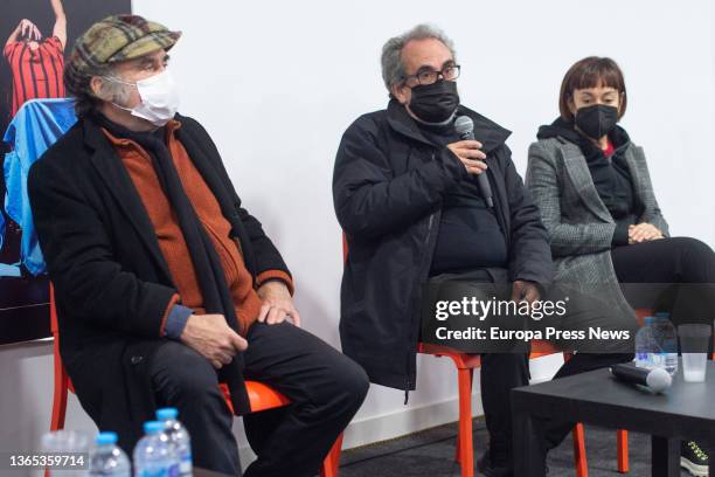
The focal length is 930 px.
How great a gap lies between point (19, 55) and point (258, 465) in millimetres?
1210

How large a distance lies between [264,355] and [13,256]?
0.73m

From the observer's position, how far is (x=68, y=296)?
2080mm

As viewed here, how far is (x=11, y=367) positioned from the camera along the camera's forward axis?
2432mm

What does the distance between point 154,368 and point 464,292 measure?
1053 millimetres

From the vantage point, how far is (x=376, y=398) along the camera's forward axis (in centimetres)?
341

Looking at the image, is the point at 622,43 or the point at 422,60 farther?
the point at 622,43

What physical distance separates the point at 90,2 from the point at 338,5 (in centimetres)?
104

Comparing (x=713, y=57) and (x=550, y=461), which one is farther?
(x=713, y=57)

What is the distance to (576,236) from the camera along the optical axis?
10.2ft

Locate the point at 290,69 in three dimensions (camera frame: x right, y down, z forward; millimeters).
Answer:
(-227, -569, 3137)

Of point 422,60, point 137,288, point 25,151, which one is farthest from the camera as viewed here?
point 422,60

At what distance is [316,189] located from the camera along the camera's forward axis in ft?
10.6

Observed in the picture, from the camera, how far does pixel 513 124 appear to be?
4023 mm

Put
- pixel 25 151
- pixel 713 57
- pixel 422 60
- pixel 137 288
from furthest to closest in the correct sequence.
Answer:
pixel 713 57 → pixel 422 60 → pixel 25 151 → pixel 137 288

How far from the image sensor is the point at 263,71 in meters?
3.05

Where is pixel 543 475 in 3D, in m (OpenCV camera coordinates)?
(0.41, 0.52, 2.03)

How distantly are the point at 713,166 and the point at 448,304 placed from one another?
305 centimetres

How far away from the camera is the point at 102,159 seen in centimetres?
214

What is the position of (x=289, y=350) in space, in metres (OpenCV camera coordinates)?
(-0.17, 0.27, 2.26)

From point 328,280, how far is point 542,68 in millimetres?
1589

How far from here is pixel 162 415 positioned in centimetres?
127
